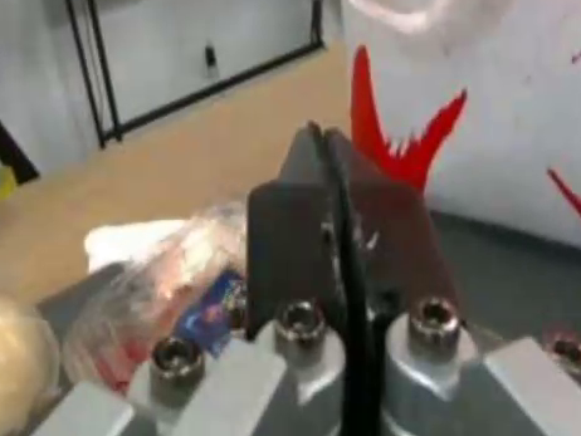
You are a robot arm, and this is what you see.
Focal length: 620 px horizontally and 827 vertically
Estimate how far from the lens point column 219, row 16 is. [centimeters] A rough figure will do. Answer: Approx. 320 cm.
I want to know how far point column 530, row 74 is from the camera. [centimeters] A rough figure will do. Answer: Approx. 26 cm.
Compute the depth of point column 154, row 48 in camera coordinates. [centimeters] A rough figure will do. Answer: Approx. 300 cm.
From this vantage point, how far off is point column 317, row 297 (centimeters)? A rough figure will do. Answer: Approx. 11 cm.
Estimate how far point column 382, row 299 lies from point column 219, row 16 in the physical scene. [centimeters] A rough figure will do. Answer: Approx. 322 cm.
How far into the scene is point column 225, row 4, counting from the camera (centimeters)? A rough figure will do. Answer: Approx. 321 cm.
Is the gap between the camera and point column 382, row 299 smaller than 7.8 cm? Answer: No.
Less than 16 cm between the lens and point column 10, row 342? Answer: No.
